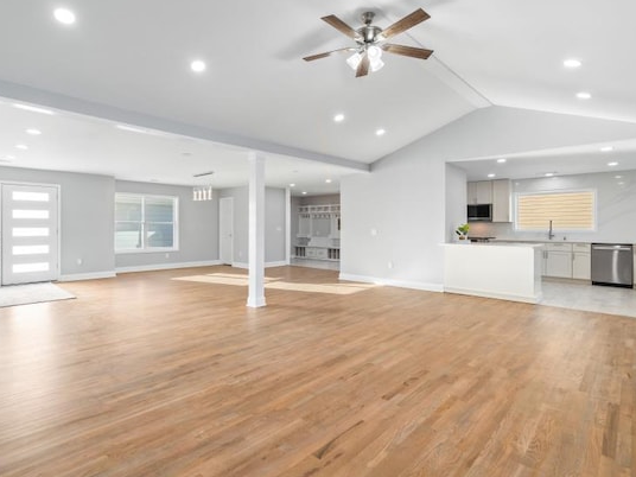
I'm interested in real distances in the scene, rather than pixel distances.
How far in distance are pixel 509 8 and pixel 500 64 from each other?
140 cm

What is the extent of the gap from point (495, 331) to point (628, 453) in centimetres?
237

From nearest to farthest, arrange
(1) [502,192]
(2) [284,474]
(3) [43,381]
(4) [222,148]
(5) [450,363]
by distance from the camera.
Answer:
(2) [284,474], (3) [43,381], (5) [450,363], (4) [222,148], (1) [502,192]

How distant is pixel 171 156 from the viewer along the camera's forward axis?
247 inches

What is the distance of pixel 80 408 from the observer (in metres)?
2.34

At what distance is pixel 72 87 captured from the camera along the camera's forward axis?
11.1 feet

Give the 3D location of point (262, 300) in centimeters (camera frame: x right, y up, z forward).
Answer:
(-86, -97, 555)

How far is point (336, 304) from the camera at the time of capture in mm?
5714

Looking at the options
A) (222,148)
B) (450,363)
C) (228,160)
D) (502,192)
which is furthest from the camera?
(502,192)

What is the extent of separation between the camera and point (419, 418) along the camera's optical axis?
2355mm

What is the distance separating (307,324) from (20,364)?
291 centimetres

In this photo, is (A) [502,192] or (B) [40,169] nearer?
(B) [40,169]

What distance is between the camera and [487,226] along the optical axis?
366 inches

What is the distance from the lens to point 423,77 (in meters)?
4.82

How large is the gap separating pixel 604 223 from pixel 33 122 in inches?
401

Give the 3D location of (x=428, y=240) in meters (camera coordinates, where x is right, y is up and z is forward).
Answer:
(2.13, -0.03, 7.09)

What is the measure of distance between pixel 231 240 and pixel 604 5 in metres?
9.95

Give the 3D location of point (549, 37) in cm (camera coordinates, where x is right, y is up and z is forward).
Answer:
(182, 158, 293)

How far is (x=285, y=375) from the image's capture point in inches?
117

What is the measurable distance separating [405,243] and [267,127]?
3.76 metres

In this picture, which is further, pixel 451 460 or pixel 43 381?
pixel 43 381

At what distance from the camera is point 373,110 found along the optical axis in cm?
544

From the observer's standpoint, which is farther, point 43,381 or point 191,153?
point 191,153
